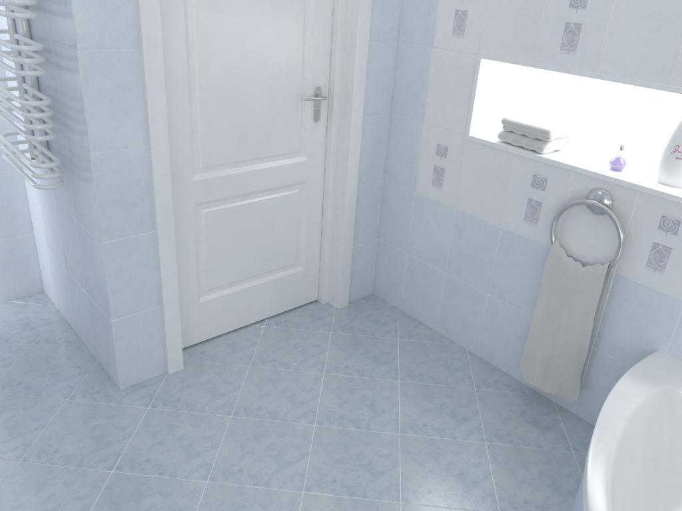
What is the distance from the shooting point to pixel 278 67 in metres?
2.49

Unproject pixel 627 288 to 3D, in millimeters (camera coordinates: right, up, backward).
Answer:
(1051, -121, -2165)

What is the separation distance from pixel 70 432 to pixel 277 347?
94cm

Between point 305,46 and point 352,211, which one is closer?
point 305,46

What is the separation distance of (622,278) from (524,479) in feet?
2.68

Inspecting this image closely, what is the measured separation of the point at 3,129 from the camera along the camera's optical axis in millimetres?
2695

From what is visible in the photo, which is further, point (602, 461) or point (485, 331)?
point (485, 331)

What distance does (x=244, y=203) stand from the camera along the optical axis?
8.64 feet

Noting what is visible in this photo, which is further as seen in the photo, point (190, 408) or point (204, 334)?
point (204, 334)

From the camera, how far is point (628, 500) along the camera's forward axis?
182 centimetres

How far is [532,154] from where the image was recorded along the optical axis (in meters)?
2.33

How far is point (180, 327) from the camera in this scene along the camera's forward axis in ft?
8.18

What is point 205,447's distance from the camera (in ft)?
7.13

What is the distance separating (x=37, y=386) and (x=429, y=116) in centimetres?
204

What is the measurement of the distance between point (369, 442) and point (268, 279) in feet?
3.27

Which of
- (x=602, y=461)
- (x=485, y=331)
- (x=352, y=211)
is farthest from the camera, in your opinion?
(x=352, y=211)

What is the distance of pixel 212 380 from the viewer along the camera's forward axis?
252cm

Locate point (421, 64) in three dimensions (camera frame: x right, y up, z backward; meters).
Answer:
(0.36, 0.86, -2.65)

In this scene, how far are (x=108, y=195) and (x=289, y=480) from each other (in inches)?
46.8

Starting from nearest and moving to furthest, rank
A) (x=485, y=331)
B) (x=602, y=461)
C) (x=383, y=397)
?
(x=602, y=461) → (x=383, y=397) → (x=485, y=331)

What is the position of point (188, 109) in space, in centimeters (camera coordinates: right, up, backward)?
(-59, 57, -229)

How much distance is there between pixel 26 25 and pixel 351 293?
1.89 meters

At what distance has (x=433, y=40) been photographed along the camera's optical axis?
8.42 ft
